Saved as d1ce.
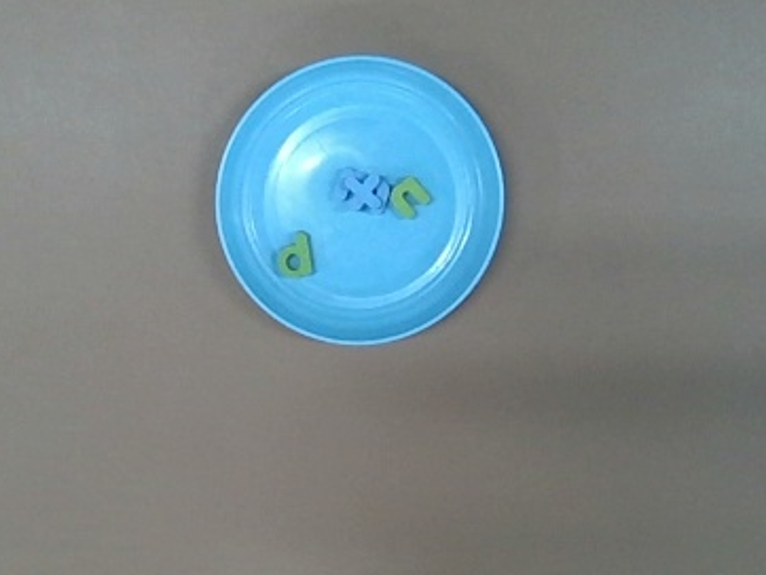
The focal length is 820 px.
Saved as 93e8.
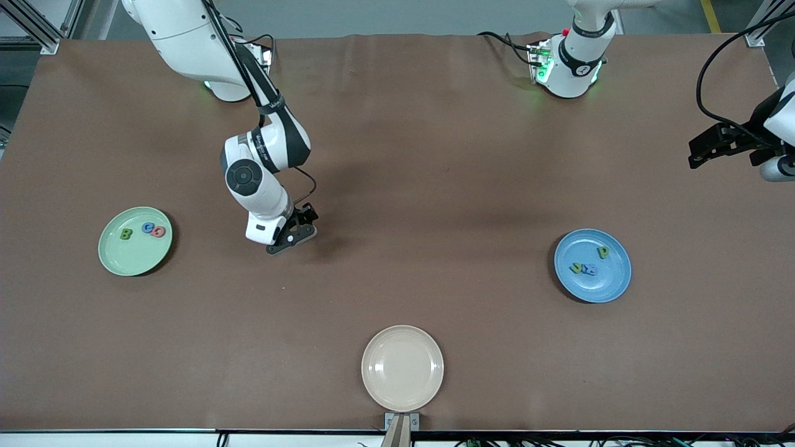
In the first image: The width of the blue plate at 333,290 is twenty centimetres.
